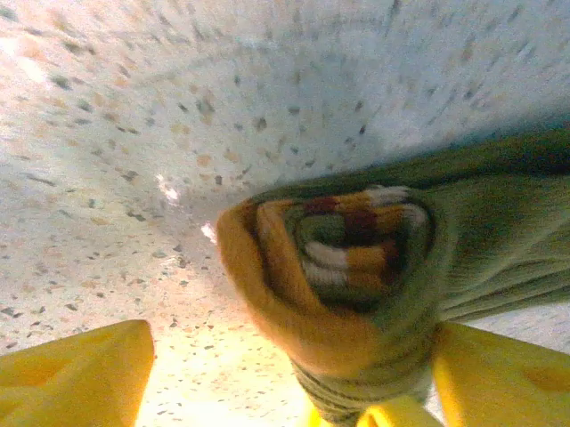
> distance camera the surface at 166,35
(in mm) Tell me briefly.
Along the camera's viewing axis, the surface at 166,35 is 74 millimetres out.
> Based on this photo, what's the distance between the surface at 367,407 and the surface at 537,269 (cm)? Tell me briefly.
Taking depth into account, the surface at 367,407 and the surface at 537,269 are 8.1 centimetres apart.
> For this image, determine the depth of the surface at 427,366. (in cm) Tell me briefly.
The camera sees the surface at 427,366 at a depth of 9.3 centimetres.
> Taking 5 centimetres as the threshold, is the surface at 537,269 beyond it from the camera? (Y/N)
Y
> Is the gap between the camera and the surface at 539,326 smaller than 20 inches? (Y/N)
Y
